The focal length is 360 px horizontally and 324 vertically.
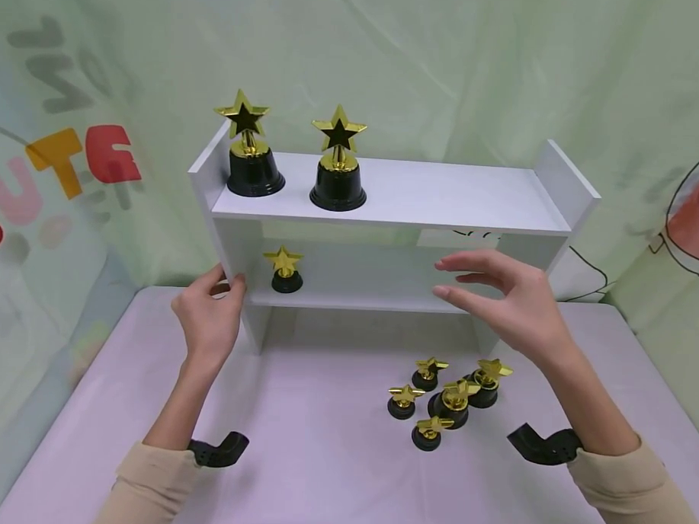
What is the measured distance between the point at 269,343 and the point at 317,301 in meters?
0.197

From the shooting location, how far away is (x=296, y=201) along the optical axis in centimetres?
42.1

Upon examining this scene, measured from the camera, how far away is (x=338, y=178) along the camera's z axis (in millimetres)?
398

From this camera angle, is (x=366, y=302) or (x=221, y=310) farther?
(x=366, y=302)

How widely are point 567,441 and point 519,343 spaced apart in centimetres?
12.2

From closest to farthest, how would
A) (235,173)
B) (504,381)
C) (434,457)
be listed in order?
1. (235,173)
2. (434,457)
3. (504,381)

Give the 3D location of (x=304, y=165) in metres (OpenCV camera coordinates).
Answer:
(-0.057, -0.135, 0.467)

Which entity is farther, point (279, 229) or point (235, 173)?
point (279, 229)

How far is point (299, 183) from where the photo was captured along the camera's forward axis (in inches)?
17.56

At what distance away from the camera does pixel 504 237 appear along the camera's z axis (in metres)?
0.611

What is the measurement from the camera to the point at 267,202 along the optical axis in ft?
1.382

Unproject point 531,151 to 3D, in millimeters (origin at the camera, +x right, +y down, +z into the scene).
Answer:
(255, -172, 493)

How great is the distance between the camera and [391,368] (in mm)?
643

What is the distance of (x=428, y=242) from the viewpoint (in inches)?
26.07

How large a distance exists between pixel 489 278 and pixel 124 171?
23.02 inches

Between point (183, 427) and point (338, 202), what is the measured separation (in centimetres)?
31.4

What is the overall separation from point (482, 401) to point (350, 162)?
1.555ft

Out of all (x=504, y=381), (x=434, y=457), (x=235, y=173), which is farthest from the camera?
(x=504, y=381)

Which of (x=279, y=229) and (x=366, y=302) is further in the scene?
(x=279, y=229)

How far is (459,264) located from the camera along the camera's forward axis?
0.355 metres

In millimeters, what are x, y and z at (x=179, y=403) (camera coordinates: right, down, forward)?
(-179, 166, 401)

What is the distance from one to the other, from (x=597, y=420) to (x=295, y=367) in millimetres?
475

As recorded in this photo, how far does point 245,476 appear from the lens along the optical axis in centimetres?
51.0
